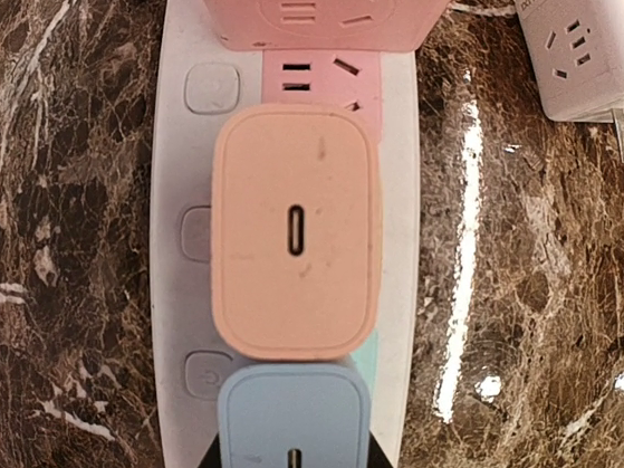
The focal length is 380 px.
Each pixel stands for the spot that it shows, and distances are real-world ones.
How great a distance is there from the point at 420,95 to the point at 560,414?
0.507 ft

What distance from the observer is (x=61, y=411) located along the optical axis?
132mm

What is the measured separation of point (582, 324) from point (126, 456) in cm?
20.8

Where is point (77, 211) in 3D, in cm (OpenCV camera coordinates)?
(-9.2, -0.9, 13.0)

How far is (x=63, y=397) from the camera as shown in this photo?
0.132 metres

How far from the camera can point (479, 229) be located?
0.444 ft

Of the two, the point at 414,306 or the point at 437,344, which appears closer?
the point at 414,306

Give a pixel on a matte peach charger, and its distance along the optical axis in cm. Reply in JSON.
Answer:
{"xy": [296, 231], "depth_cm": 6.1}

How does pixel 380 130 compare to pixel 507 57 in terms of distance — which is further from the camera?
pixel 507 57

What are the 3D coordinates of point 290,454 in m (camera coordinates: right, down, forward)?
(-0.003, 0.041, 0.063)

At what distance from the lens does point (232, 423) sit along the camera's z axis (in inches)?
2.42

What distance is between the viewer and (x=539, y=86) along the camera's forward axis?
0.128m

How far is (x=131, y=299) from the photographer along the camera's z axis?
0.433 ft

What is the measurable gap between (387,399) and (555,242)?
9.5 cm

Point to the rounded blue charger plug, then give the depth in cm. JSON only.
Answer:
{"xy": [294, 449], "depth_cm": 6.3}

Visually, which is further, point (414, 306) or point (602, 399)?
point (602, 399)

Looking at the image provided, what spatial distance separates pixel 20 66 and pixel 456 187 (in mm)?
195

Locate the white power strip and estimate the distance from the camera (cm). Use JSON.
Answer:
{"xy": [170, 194], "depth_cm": 10.1}

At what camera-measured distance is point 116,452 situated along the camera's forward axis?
5.26 inches

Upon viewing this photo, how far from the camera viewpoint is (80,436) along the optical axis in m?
0.133
